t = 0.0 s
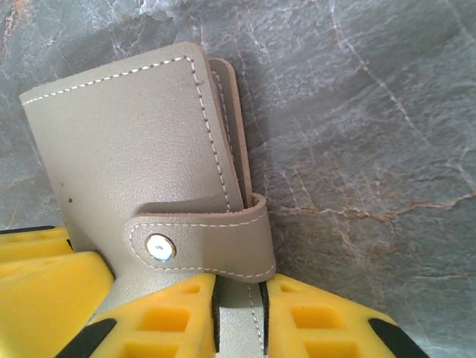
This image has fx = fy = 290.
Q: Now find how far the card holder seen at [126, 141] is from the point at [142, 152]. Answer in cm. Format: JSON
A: {"result_cm": 0.5}
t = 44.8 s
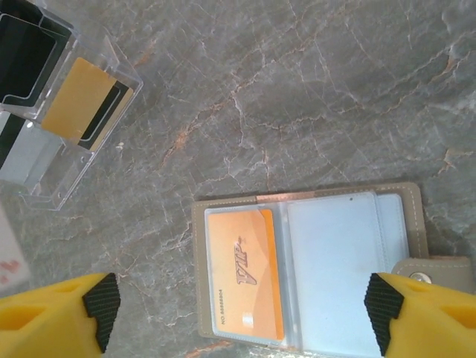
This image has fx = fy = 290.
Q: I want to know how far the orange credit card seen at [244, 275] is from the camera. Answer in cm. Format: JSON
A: {"result_cm": 20.5}
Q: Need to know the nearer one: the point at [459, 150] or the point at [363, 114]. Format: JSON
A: {"result": "point at [459, 150]"}
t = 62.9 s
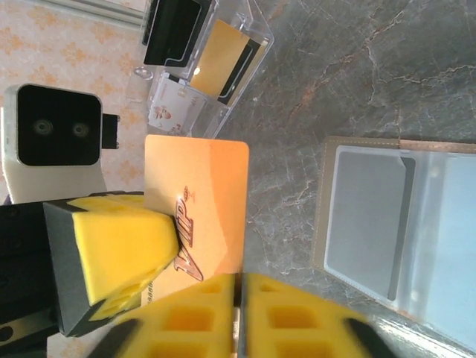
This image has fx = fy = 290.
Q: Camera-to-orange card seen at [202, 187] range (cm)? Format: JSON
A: {"result_cm": 10.3}
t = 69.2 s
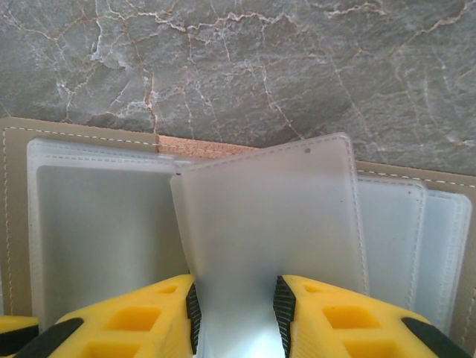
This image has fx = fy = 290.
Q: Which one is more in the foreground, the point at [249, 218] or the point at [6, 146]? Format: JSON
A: {"result": "point at [249, 218]"}
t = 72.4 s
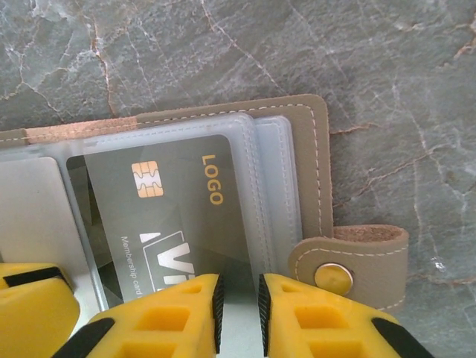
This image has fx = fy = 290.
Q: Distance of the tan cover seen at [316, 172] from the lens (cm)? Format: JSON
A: {"result_cm": 8.6}
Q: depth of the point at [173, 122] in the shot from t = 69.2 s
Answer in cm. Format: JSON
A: {"result_cm": 9.5}
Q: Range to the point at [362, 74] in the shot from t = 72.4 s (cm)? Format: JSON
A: {"result_cm": 8.1}
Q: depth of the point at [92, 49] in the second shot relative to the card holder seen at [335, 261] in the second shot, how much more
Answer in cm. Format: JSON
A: {"result_cm": 9.6}
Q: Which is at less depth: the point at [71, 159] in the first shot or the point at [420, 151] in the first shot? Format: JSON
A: {"result": "point at [420, 151] in the first shot"}
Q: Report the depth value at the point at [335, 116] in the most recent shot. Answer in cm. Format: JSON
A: {"result_cm": 8.5}
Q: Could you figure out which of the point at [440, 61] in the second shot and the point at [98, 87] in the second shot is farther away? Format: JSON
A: {"result": "point at [98, 87] in the second shot"}
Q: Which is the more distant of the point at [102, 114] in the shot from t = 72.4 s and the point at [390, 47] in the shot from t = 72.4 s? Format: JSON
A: {"result": "point at [102, 114] in the shot from t = 72.4 s"}
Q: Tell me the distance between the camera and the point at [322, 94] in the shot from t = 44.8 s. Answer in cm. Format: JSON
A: {"result_cm": 19.2}
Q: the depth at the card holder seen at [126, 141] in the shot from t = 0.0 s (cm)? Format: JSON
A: {"result_cm": 8.1}
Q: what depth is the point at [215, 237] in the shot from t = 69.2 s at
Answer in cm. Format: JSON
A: {"result_cm": 8.7}
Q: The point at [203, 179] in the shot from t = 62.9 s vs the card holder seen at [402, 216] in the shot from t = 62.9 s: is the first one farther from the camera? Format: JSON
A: {"result": false}
